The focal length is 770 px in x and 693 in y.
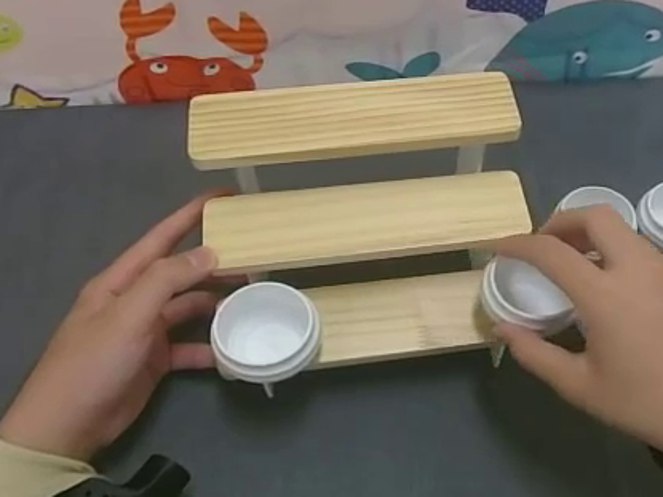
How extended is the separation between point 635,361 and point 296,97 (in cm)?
26.3

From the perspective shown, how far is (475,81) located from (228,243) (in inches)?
7.42

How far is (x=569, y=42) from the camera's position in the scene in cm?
63.6

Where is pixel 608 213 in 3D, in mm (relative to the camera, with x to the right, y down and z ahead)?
(147, -20, 398)

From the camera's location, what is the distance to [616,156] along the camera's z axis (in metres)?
0.62

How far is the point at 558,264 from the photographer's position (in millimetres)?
392

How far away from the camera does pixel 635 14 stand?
599 mm

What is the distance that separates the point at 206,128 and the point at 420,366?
0.730ft

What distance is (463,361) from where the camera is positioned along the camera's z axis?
52.6 cm

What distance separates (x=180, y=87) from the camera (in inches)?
26.81

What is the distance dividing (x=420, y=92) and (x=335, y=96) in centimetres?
5.3

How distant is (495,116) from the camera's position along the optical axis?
46.3 centimetres

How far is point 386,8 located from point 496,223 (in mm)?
243

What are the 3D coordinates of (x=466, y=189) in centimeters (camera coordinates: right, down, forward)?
(8.6, -4.2, 48.7)

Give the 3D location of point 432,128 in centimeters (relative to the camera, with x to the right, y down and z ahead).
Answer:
(6.0, -8.0, 45.9)

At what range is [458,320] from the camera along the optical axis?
49.2cm

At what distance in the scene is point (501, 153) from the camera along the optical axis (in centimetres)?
63.6
